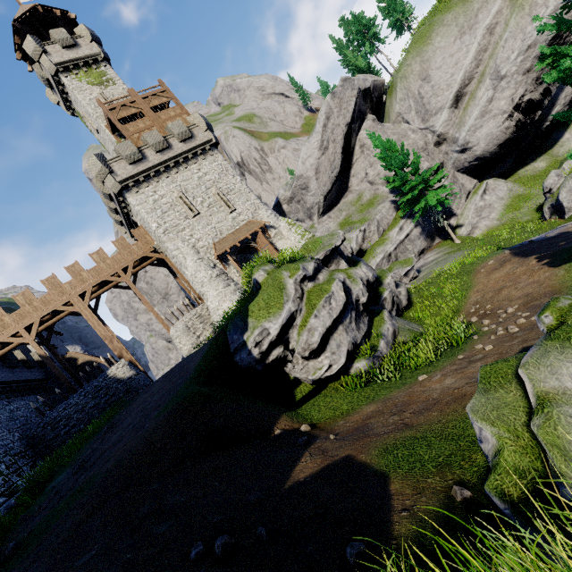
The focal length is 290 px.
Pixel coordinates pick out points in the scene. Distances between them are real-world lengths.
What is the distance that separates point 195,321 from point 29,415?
14.0 meters

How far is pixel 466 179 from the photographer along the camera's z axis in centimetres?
3148

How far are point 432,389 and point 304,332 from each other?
4434mm

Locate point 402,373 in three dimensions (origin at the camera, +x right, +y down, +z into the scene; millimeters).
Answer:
(4301, 3214, 10547)

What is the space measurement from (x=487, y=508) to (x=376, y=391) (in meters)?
6.31

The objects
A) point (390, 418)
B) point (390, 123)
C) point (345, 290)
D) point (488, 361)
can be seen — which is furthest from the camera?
point (390, 123)

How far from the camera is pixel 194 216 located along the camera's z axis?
25469mm

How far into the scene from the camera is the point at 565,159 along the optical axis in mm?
24531

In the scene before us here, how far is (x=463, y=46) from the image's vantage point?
1125 inches

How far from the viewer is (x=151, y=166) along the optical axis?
2492cm

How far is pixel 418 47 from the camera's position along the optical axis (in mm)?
32250

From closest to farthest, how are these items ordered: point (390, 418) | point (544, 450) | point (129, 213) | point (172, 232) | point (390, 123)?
point (544, 450) < point (390, 418) < point (172, 232) < point (129, 213) < point (390, 123)

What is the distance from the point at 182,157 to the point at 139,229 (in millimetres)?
7716

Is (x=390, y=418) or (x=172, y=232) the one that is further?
(x=172, y=232)

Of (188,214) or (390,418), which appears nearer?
(390,418)

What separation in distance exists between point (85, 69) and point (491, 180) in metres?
44.3

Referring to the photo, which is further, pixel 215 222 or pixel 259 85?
pixel 259 85

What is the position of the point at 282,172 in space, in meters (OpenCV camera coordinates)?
(-0.58, -21.06, 53.28)

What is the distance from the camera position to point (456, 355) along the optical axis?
31.9 feet

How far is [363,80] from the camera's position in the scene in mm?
33125

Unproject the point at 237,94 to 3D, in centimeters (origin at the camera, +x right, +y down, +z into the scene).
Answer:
(-1303, -5128, 7650)

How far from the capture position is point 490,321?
11.7 m

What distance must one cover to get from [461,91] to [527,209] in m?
13.8
